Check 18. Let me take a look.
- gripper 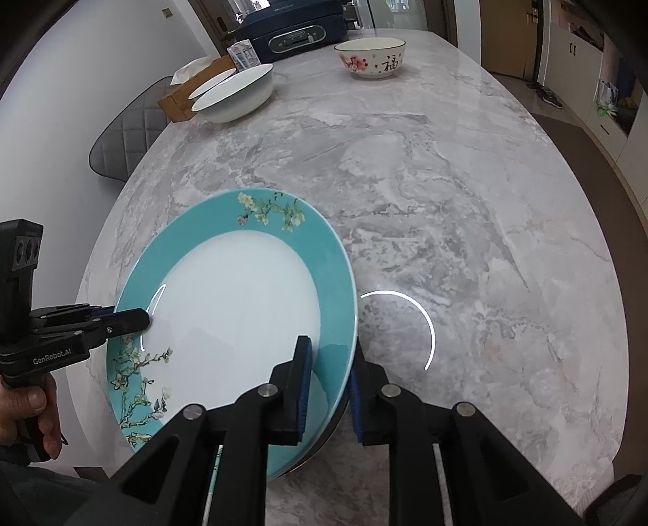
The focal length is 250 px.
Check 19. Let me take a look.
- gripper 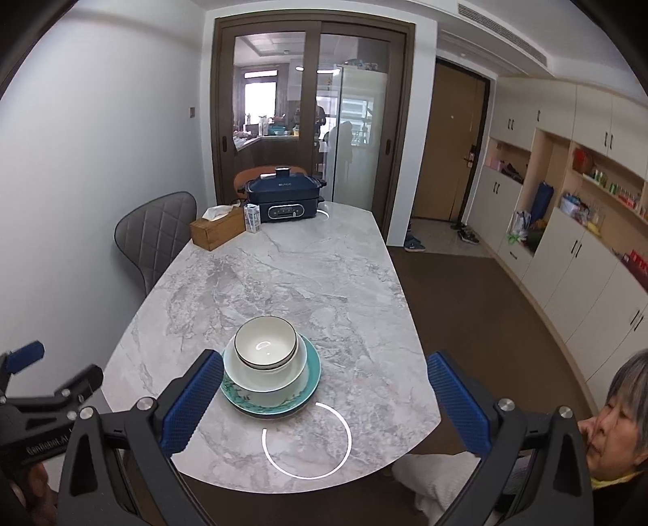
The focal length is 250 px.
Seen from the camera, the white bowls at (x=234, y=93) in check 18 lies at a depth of 27.0 cm.
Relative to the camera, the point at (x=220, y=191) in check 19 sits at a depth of 200.2 cm.
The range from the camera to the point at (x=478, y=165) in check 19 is 265.1 cm.
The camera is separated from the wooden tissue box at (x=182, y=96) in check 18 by 39.3 cm.
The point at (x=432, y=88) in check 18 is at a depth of 25.1 cm.
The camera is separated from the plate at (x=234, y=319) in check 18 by 16.1 cm.
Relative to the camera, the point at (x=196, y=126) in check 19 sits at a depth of 152.3 cm.
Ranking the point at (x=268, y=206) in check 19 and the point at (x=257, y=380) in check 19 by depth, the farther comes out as the point at (x=268, y=206) in check 19.
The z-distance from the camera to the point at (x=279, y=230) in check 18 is 16.7 cm.
